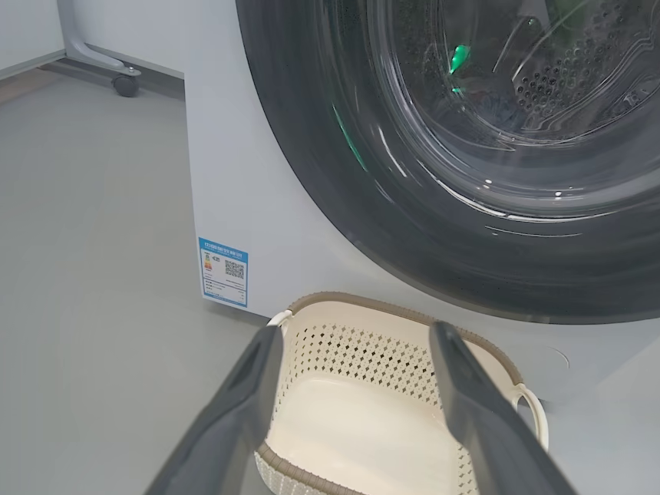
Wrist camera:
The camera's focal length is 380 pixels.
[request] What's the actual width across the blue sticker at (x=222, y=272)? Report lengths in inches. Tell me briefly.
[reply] The width of the blue sticker at (x=222, y=272) is 2.4 inches.
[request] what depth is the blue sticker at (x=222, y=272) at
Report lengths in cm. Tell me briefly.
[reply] In camera coordinates, the blue sticker at (x=222, y=272) has a depth of 45.8 centimetres.
